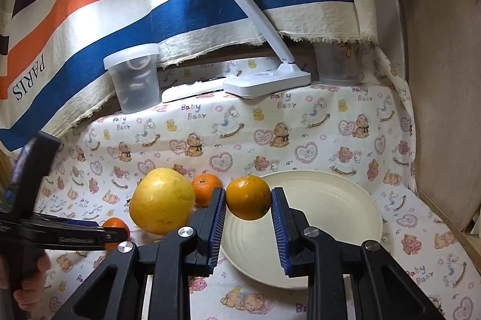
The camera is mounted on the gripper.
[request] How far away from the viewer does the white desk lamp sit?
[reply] Roughly 28.2 centimetres.
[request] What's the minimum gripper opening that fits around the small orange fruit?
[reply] Roughly 2.6 centimetres.
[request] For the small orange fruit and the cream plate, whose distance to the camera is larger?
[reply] The cream plate.
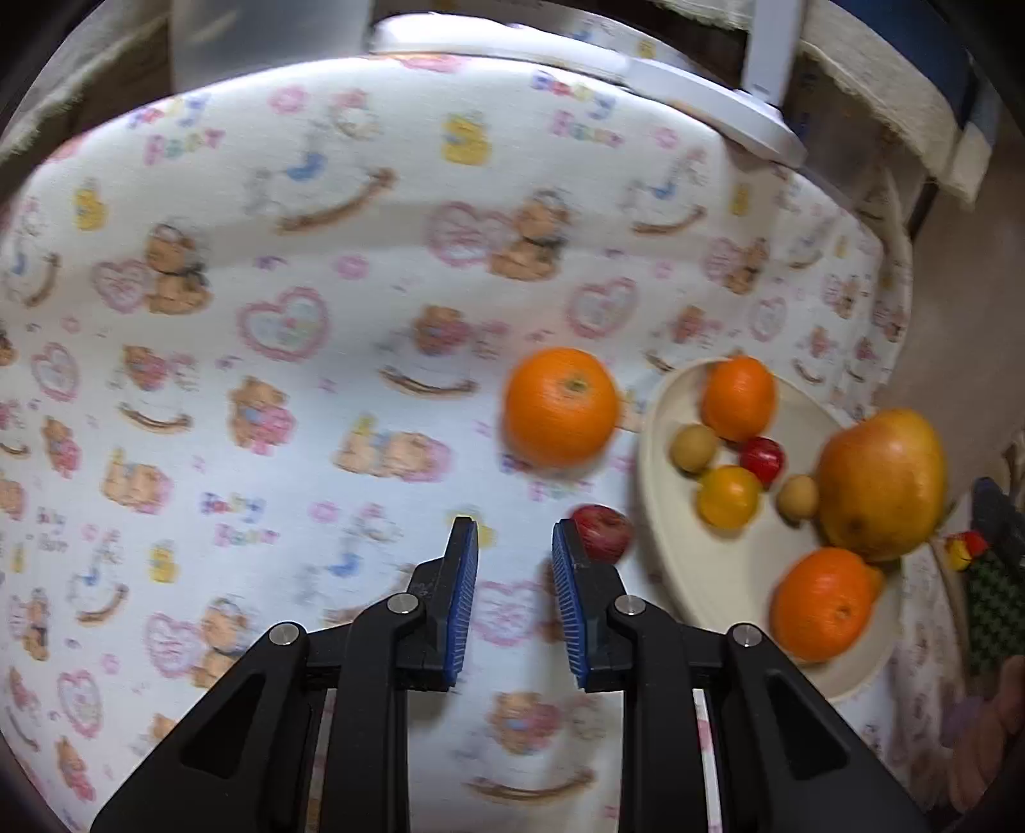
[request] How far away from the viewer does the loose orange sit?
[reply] Roughly 14.5 centimetres.
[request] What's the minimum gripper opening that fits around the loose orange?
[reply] Roughly 4.8 centimetres.
